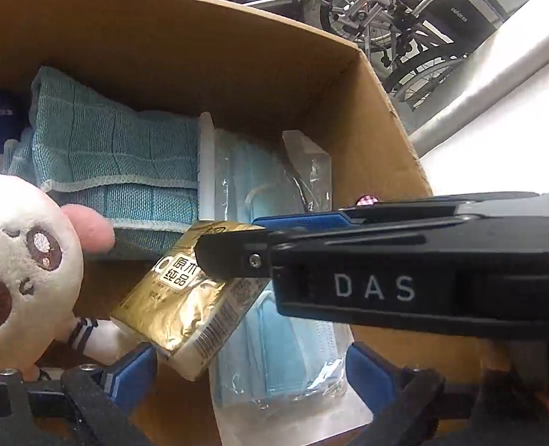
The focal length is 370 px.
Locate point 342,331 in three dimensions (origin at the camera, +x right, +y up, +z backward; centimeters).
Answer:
(4.9, -7.6, -25.3)

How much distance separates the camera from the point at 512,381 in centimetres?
7.9

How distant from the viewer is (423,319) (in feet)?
0.244

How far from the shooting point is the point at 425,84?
1.083 metres

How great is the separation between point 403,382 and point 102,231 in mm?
151

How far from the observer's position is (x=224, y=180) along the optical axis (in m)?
0.249

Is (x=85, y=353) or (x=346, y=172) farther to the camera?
(x=346, y=172)

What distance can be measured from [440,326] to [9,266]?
0.438 feet

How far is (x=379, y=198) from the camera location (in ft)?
0.826

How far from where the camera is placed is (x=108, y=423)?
0.063 m

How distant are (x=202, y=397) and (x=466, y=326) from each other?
0.552 ft

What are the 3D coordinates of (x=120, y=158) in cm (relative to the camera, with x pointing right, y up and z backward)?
(-9.0, 4.0, -20.5)

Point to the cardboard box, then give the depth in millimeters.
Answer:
(149, 37), 197 millimeters

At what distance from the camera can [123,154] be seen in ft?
0.683

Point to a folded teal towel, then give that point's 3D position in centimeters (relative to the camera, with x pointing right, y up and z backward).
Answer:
(109, 146), at (-9.7, 4.7, -20.2)

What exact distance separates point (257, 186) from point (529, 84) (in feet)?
2.821

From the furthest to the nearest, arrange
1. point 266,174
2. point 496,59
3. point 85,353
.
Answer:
point 496,59
point 266,174
point 85,353

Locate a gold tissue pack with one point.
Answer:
[189, 316]

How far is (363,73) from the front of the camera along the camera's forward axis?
0.832ft

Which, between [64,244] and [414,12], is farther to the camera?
[414,12]
